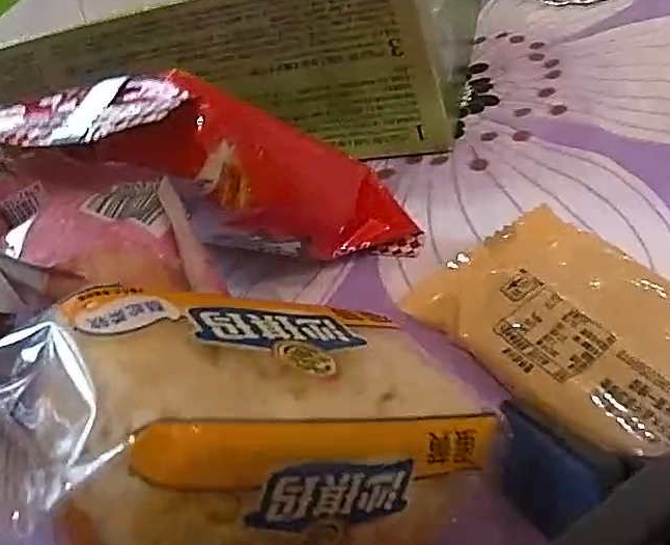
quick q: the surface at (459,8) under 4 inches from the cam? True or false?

False

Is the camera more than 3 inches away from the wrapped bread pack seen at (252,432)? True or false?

True

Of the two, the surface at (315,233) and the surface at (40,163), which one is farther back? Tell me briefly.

Looks like the surface at (315,233).

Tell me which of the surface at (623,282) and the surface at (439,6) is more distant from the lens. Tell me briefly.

The surface at (439,6), I'd say.

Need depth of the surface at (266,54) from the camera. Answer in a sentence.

Its depth is about 8.9 inches.

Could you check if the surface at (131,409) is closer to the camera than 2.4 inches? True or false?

False

